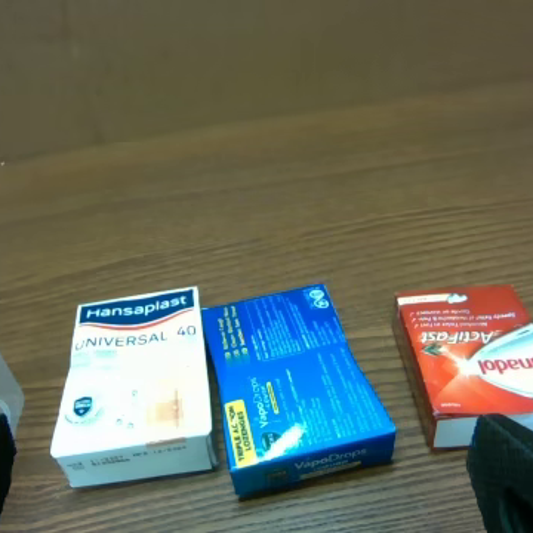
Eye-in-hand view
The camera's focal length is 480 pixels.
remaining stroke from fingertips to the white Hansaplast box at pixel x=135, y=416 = 11.8 cm
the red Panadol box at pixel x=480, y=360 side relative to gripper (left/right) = right
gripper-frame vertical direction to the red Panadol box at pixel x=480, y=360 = down
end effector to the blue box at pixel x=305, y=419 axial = 11.0 cm
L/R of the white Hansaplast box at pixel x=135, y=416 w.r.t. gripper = left
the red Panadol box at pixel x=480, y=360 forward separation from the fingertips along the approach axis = 13.5 cm
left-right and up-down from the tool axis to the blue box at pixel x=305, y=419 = right by 3.4 cm, down by 9.5 cm
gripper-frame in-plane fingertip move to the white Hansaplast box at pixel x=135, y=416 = left by 5.1 cm, down by 10.1 cm
